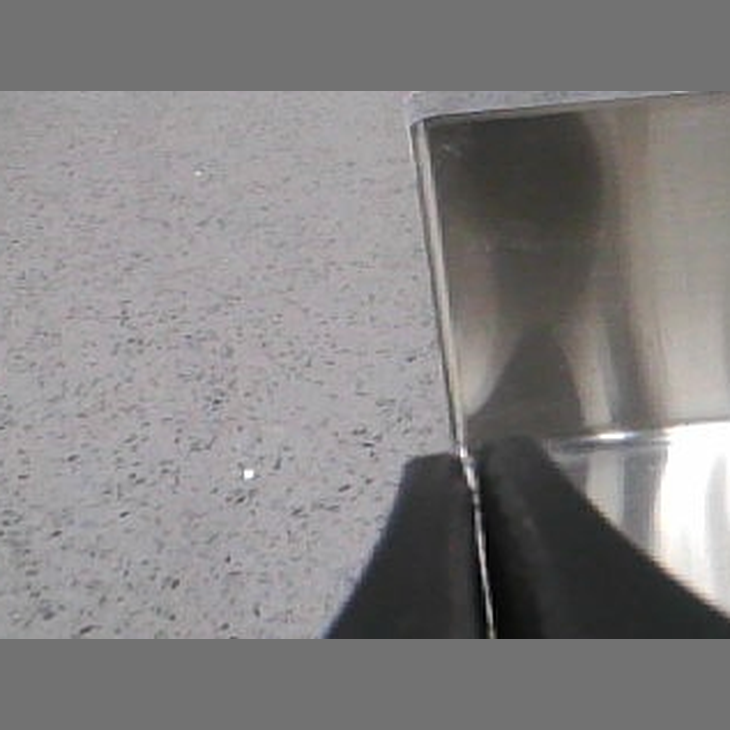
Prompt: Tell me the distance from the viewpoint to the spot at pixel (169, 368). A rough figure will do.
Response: 323 mm

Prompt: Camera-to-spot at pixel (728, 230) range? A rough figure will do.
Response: 537 mm

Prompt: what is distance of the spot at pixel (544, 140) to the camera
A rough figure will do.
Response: 512 mm

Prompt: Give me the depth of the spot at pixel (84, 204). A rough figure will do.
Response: 429 mm

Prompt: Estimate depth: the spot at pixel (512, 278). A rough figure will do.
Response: 548 mm

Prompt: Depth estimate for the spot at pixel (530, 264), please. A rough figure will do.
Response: 545 mm

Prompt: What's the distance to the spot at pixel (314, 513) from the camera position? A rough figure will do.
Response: 265 mm

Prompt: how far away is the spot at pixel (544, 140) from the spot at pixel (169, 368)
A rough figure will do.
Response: 255 mm

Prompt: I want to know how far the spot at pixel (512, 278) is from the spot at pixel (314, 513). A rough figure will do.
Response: 305 mm

